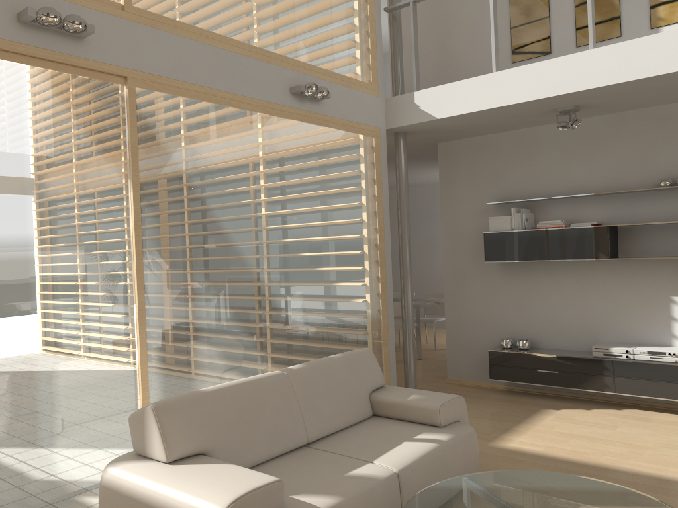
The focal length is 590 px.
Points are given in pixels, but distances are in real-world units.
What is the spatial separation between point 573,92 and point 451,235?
2.27m

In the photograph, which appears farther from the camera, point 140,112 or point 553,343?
point 553,343

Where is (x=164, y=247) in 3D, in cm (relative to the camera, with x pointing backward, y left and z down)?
(-375, 111, -4)

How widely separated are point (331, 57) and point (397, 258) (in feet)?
22.3

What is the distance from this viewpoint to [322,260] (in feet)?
16.2

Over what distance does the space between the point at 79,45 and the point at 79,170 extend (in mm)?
717

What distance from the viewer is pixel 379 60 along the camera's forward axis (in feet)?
18.6

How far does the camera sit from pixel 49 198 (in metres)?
3.22

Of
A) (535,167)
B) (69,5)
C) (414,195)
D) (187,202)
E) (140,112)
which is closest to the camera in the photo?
(69,5)

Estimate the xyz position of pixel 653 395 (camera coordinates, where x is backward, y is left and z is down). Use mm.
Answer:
(-5043, -2698, 1220)

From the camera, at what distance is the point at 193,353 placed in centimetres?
390

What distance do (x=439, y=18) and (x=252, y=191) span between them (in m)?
3.56

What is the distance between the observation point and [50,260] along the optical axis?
3.22 meters

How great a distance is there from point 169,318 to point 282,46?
2328mm

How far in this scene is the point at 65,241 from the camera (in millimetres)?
3284

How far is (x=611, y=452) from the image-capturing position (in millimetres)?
4213

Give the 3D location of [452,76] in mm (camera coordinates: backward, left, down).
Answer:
(-6478, -1253, -1961)

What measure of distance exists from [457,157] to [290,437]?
4.15 meters

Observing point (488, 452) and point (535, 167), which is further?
point (535, 167)

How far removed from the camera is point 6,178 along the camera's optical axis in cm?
305

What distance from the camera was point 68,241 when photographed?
10.8 ft

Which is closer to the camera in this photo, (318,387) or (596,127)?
(318,387)

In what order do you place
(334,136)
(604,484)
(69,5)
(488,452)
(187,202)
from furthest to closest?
(334,136) → (488,452) → (187,202) → (69,5) → (604,484)
